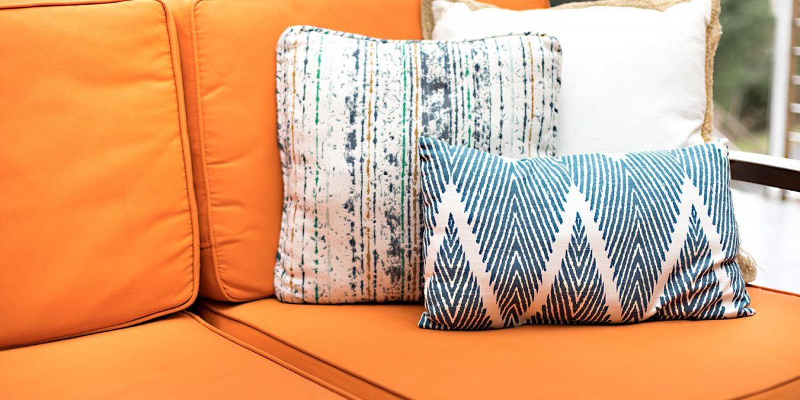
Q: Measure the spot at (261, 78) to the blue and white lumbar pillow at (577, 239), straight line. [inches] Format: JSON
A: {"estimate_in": 23.8}
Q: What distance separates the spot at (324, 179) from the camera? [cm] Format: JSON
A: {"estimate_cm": 184.1}
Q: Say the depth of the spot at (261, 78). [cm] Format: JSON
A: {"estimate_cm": 190.7}
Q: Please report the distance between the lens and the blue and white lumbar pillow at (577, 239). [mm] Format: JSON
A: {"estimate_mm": 1701}
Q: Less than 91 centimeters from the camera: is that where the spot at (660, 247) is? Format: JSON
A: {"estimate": false}
